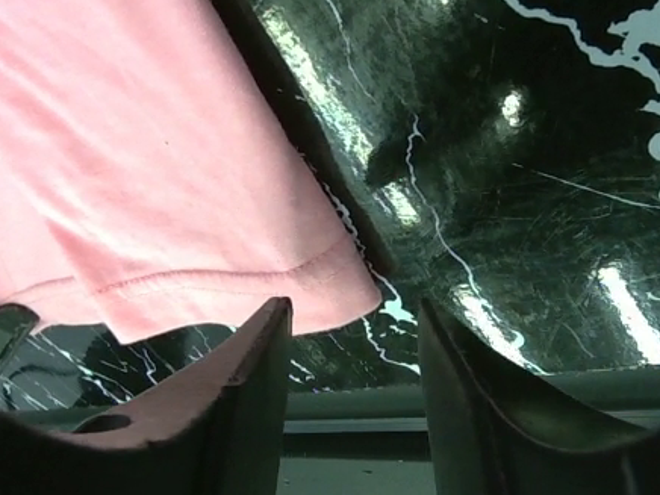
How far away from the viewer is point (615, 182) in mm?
121

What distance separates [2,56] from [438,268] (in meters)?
0.142

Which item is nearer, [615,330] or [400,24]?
[400,24]

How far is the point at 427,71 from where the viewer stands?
12.3cm

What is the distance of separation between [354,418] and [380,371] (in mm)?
44

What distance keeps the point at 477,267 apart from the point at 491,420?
81 mm

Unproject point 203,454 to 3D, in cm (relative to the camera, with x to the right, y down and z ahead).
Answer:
(-1.5, 2.5, 7.2)

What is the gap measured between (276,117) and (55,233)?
0.359 ft

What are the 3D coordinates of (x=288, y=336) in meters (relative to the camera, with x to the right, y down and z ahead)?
(-0.010, 0.022, 0.148)

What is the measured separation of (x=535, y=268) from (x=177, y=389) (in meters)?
0.093

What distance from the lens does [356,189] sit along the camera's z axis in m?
0.155

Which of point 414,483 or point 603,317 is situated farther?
point 414,483

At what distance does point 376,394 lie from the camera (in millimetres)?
221

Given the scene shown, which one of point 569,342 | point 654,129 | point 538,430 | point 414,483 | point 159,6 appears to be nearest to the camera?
point 538,430

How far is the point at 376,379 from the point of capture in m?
0.212

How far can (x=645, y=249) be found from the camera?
0.128 meters

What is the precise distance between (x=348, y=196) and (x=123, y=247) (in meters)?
0.094

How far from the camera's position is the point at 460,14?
11.2 cm

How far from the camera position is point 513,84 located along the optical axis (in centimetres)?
11.6

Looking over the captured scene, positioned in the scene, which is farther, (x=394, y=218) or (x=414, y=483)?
(x=414, y=483)

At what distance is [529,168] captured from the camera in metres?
0.128

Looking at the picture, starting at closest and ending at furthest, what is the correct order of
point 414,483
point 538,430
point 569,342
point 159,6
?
1. point 538,430
2. point 159,6
3. point 569,342
4. point 414,483

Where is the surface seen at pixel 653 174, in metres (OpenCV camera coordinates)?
(0.065, -0.015, 0.116)
